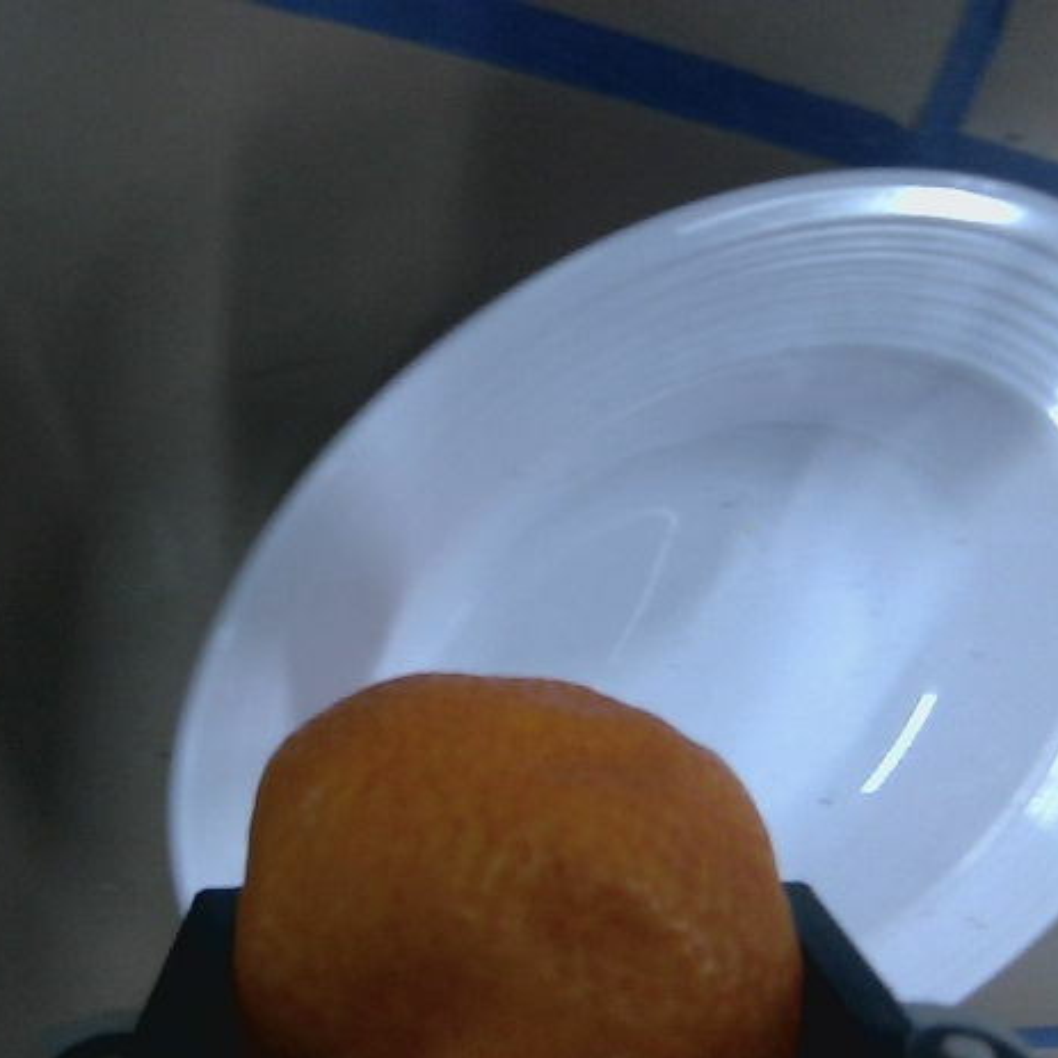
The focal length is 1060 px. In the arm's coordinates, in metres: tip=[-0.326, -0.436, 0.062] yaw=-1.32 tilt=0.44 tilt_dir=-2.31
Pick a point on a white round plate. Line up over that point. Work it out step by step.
White round plate: pixel (775, 474)
Where the gripper would land: (383, 671)
Error right in the picture ~ 0.079 m
Error up in the picture ~ 0.042 m
Picture right, in the arm's axes = (cos(yaw), sin(yaw)) = (cos(-1.32), sin(-1.32)) = (0.248, -0.969)
Picture up, in the arm's axes = (-sin(yaw), cos(yaw)) = (0.969, 0.248)
Move = error right * picture right + error up * picture up = 0.079 * (0.248, -0.969) + 0.042 * (0.969, 0.248) = (0.060, -0.066) m
New position = tip + move = (-0.326, -0.436) + (0.060, -0.066) = (-0.266, -0.502) m
Distance to move = sqrt(0.060**2 + (-0.066)**2) = 0.089 m
Lined up before the move (within 0.02 m)? 0.089 >= 0.02, so no
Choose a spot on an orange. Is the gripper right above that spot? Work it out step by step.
Orange: pixel (515, 890)
Where the gripper would land: (383, 671)
Error right in the picture ~ -0.010 m (as if seen from straight overhead; perspective puts the point's pixel right of the landing spot)
Error up in the picture ~ 0.042 m (as if seen from straight overhead; perspective puts the point's pixel below the landing spot)
Picture right, in the arm's axes = (cos(yaw), sin(yaw)) = (cos(-1.32), sin(-1.32)) = (0.248, -0.969)
Picture up, in the arm's axes = (-sin(yaw), cos(yaw)) = (0.969, 0.248)
Move = error right * picture right + error up * picture up = -0.010 * (0.248, -0.969) + 0.042 * (0.969, 0.248) = (0.038, 0.020) m
New position = tip + move = (-0.326, -0.436) + (0.038, 0.020) = (-0.288, -0.416) m
Distance to move = sqrt(0.038**2 + 0.020**2) = 0.043 m
Lined up (within 0.02 m)? 0.043 >= 0.02, so no
